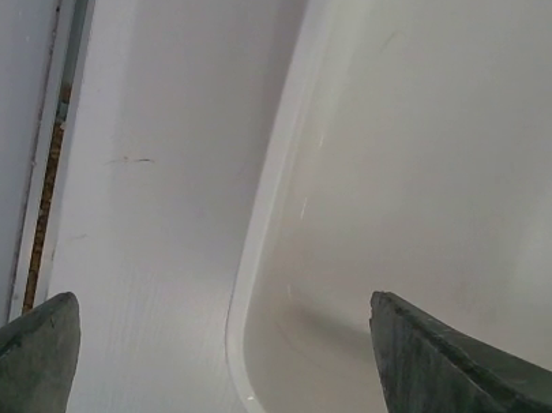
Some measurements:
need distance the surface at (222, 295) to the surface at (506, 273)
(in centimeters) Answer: 18.1 cm
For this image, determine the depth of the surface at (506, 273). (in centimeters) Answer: 34.3 cm
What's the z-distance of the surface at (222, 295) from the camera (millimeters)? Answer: 351 mm
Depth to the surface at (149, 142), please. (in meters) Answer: 0.330 m
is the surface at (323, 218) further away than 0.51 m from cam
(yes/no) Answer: No
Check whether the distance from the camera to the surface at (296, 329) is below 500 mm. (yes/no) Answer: Yes
